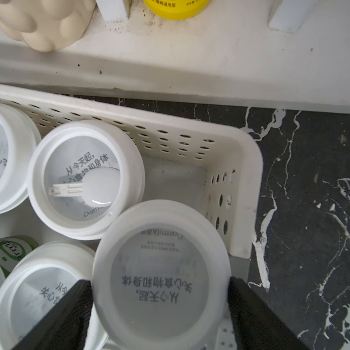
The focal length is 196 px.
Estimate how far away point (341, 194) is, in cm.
18.0
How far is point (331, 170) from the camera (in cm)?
18.2
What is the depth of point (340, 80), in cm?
17.2
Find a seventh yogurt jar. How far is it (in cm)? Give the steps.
Pixel: (161, 278)
Opposite edges: (91, 274), (231, 274)
Apparent size = 231 - 91 = 140 px
Real size ≈ 5.9 cm
Depth = focal length * real size / apparent size = 196 * 5.9 / 140 = 8.3 cm
